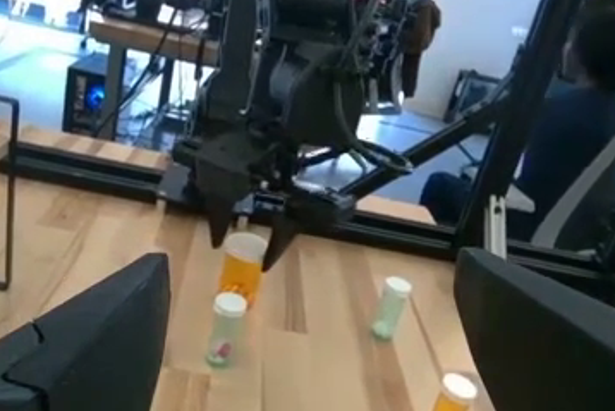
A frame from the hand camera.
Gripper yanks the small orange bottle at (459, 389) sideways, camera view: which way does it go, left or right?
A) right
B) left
B
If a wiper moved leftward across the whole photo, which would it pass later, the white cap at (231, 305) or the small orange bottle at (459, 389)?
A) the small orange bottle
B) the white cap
B
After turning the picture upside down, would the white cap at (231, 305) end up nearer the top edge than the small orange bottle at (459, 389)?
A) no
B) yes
A
